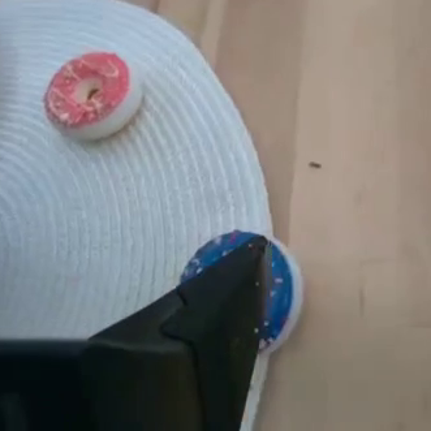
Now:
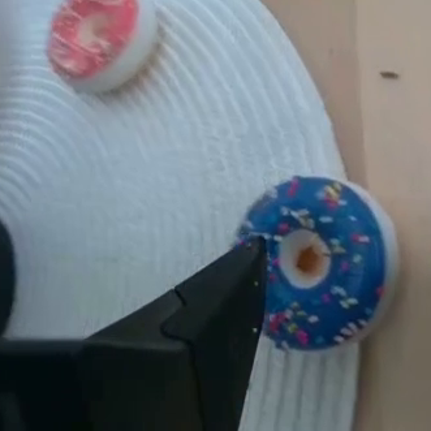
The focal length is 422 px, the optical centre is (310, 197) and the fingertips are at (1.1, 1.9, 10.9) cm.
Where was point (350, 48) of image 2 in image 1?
[291, 139]
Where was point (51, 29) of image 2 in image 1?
[51, 84]
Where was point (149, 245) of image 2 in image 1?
[108, 270]
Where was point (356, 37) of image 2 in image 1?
[296, 132]
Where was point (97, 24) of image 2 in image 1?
[92, 87]
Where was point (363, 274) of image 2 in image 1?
[275, 305]
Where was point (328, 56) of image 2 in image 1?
[273, 142]
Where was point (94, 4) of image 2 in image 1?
[93, 72]
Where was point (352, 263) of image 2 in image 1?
[269, 296]
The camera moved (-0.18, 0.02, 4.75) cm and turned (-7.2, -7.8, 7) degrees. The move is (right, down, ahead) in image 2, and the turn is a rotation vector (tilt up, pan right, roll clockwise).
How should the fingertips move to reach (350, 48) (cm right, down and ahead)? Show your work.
In image 1: (291, 139)
Lens distortion: small
Without the rotation = (291, 139) rotated by (7.2, 7.8, -7) degrees = (338, 83)
Disparity in y = 83 - 48 = 35 px
Pixels from centre = 83 - 197 = -114 px
Depth = (focal length * move down - pixels from centre * move ahead) / disparity = (422 * 0.02 - (-114) * 4.75) / 35 = (8.44 - (-541.5)) / 35 = 549.94 / 35 = 15.7 cm
Right of the camera = (x - centre x) * depth / focal length = (350 - 310) * 15.7 / 422 = 1.5 cm
Down from the camera = (y - centre y) * depth / focal length = (48 - 197) * 15.7 / 422 = -5.5 cm
Offset = (right, down, depth) - fingertips = (1.5, -5.5, 15.7) - (1.1, 1.9, 10.9) = (0.4, -7.4, 4.8) cm
Is that point where the fingertips would close? no
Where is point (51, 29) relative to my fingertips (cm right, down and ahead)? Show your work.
In image 1: (51, 84)
Lens distortion: small
Without the rotation = (51, 84) rotated by (7.2, 7.8, -7) degrees = (103, 64)
Disparity in x = 103 - 51 = 52 px
Pixels from centre = 103 - 310 = -207 px
Depth = (focal length * move right - pixels from centre * move ahead) / disparity = (422 * (-0.18) - (-207) * 4.75) / 52 = (-75.96 - (-983.25)) / 52 = 907.29 / 52 = 17.4 cm
Right of the camera = (x - centre x) * depth / focal length = (51 - 310) * 17.4 / 422 = -10.7 cm
Down from the camera = (y - centre y) * depth / focal length = (29 - 197) * 17.4 / 422 = -6.9 cm
Offset = (right, down, depth) - fingertips = (-10.7, -6.9, 17.4) - (1.1, 1.9, 10.9) = (-11.8, -8.8, 6.5) cm
Is that point where the fingertips would close? no
